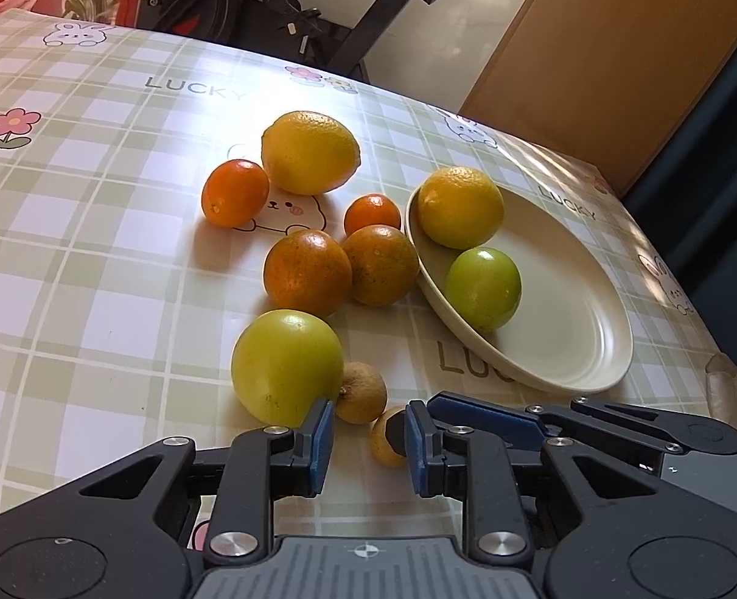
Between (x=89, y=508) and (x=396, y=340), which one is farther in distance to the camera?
(x=396, y=340)

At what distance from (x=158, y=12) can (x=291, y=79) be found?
927 millimetres

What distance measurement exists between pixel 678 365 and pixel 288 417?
1.244 feet

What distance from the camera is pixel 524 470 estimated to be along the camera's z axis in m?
0.09

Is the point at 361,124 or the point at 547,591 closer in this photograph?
the point at 547,591

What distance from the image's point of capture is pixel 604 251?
1.425ft

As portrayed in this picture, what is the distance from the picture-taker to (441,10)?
112.0 centimetres

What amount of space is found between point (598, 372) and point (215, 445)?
240 mm

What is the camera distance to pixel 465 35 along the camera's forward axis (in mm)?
1166

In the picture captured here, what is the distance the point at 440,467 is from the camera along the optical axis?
0.10m

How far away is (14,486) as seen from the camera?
0.394ft

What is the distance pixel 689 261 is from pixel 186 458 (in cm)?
70.4

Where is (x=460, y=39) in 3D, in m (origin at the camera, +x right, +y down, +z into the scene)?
(0.273, -0.772, 1.176)

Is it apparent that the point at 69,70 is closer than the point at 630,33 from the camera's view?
Yes

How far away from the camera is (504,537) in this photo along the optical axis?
0.198 ft

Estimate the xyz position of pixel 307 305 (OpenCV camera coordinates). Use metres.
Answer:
(-0.028, 0.003, 0.210)

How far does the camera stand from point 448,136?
458 millimetres
